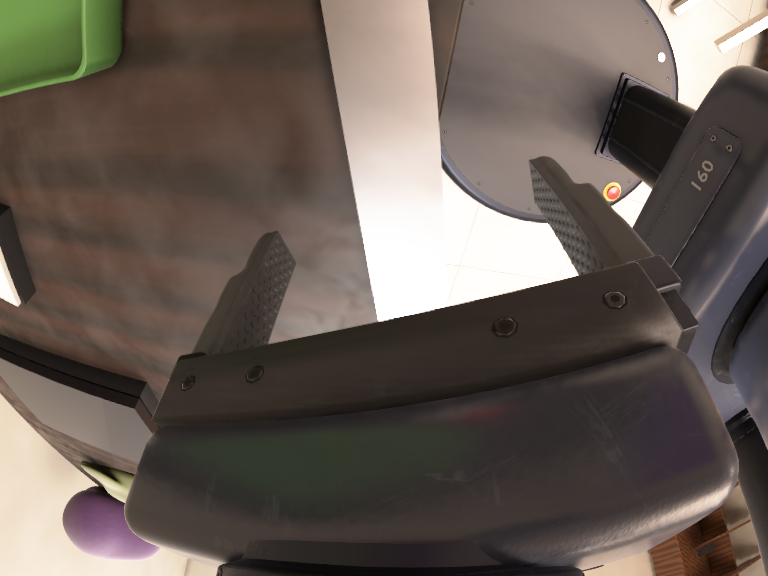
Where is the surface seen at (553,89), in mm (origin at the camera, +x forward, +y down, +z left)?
(570, -371, -316)

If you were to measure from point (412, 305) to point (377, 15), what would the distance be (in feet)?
0.49

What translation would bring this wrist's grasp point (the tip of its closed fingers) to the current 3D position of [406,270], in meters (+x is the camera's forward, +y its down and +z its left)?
(0.039, 0.023, -0.004)

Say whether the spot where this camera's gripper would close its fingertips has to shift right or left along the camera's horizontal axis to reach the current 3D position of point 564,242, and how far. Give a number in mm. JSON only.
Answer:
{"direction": "right", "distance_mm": 53}

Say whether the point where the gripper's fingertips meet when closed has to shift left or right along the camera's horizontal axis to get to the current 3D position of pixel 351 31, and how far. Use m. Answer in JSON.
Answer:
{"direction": "left", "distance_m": 0.020}

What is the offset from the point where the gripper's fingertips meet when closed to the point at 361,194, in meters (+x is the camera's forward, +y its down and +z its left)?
(0.012, -0.011, 0.018)

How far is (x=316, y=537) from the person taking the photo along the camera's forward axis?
0.04 meters

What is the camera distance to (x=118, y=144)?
15.2 cm

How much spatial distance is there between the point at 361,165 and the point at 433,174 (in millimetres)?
32

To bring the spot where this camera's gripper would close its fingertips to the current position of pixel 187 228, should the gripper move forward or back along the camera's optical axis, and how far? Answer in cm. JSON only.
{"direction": "forward", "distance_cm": 3.4}

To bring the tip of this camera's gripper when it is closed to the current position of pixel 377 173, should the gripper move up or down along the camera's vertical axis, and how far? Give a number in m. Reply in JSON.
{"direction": "up", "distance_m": 0.019}

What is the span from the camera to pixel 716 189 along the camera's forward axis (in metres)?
0.12

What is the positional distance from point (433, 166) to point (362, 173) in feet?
0.10

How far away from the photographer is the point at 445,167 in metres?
0.70

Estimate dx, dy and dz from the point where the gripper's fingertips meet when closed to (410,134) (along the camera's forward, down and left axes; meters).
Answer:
(-0.007, -0.033, -0.003)

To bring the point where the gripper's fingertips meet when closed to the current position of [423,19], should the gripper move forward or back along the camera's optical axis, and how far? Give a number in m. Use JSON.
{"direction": "back", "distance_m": 0.039}

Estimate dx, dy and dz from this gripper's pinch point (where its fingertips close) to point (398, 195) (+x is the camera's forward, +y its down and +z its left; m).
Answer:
(0.012, -0.010, 0.001)

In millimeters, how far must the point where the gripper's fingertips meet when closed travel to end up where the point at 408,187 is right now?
16

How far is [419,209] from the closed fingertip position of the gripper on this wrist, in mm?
19

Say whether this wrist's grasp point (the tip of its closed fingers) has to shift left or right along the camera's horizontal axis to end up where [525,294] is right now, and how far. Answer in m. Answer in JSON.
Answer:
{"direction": "right", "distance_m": 0.018}
